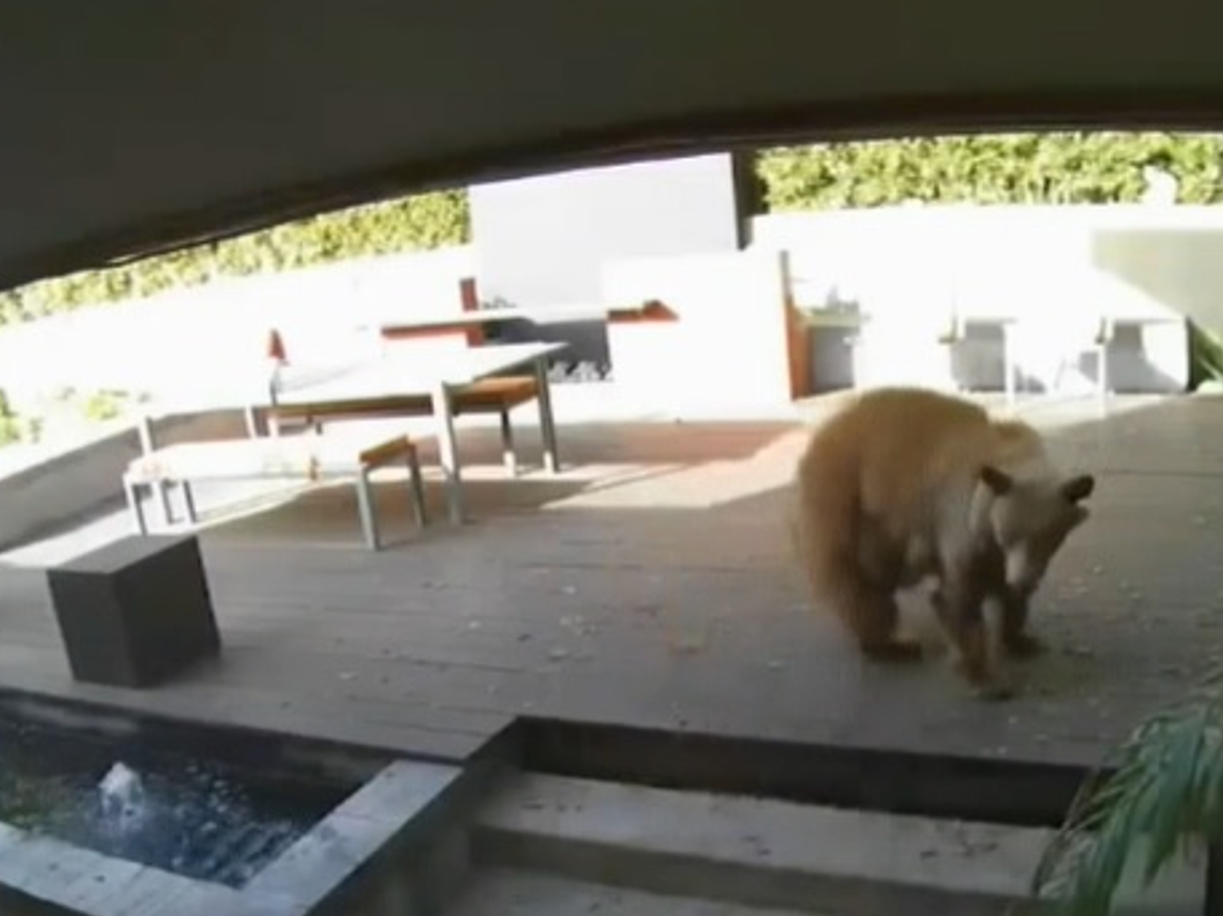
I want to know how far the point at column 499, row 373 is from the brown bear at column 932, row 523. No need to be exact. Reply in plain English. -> About 5 feet.
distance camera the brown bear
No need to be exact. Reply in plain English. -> Estimated at 14 feet.
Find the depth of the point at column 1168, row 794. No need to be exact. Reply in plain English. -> I'd say 14 feet.
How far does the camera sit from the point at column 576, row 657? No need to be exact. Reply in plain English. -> Somewhere near 15 feet.
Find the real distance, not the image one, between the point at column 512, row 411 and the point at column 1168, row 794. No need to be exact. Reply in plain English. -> Looks like 8 feet.
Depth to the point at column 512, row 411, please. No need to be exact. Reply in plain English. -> Estimated at 15 feet.
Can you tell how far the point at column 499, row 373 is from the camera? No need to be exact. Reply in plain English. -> Looks like 14 feet.
